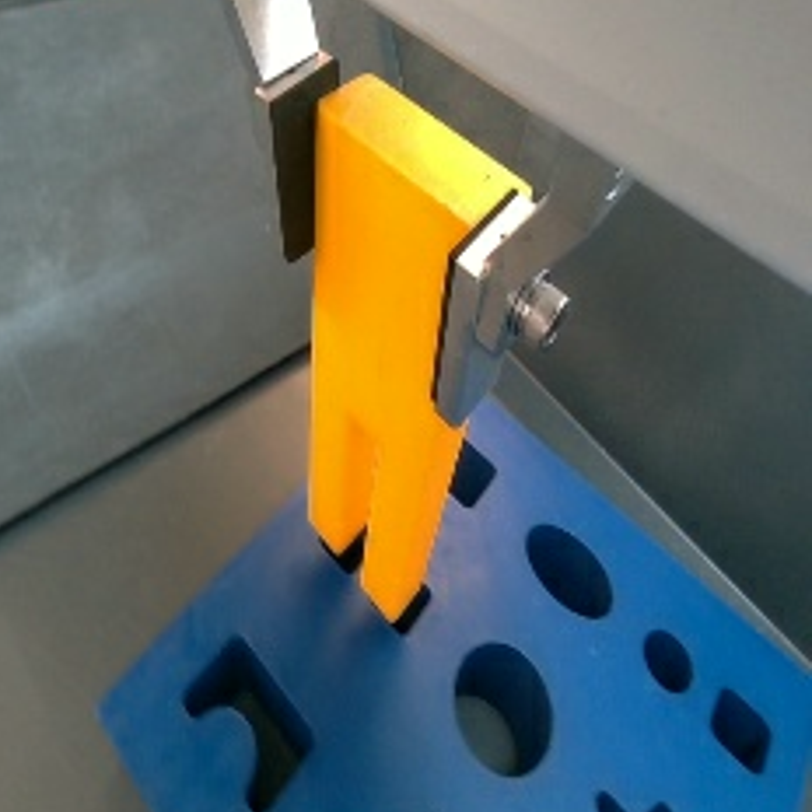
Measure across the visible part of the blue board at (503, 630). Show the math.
True size ≈ 27.1 cm
Endpoints: (169, 630), (750, 630)
Size in pixels = 750 - 169 = 581 px
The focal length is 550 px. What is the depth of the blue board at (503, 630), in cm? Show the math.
Depth = focal length * true size / size in pixels = 550 * 27.1 / 581 = 25.7 cm
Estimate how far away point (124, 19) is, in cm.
34.2
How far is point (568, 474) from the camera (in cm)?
29.8
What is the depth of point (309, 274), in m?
0.395
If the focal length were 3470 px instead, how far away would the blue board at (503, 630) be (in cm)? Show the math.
Depth = focal length * true size / size in pixels = 3470 * 27.1 / 581 = 161.9 cm
